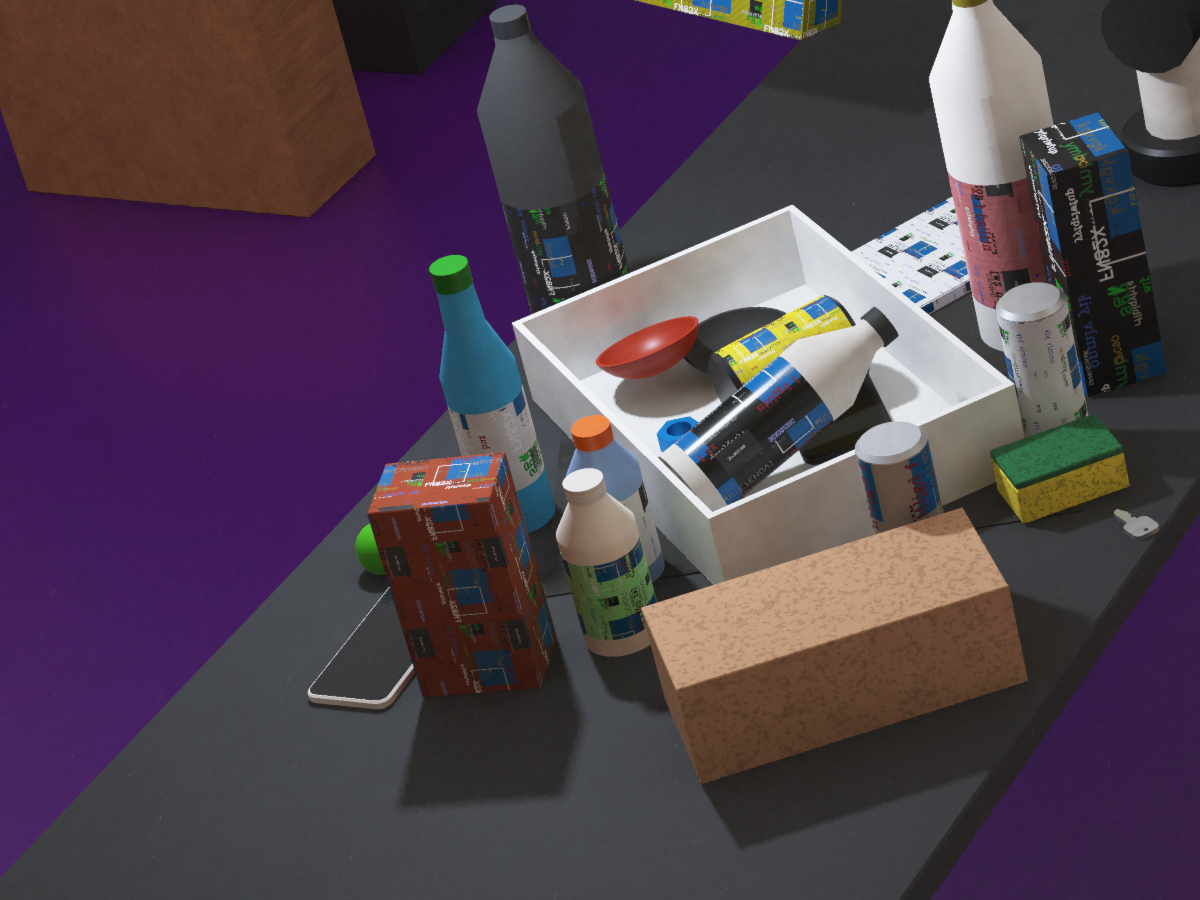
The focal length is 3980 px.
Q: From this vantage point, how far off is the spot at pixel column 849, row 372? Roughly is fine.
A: around 3.0 m
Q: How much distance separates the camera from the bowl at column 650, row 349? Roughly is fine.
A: around 3.3 m
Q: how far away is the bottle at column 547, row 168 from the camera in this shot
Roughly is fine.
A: around 3.2 m
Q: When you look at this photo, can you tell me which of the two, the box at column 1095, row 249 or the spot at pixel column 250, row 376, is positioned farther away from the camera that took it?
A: the spot at pixel column 250, row 376
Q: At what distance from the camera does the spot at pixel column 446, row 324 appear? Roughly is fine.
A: around 3.0 m
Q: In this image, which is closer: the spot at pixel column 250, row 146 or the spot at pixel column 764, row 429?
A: the spot at pixel column 764, row 429
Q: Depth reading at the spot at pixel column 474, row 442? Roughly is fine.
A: around 3.1 m
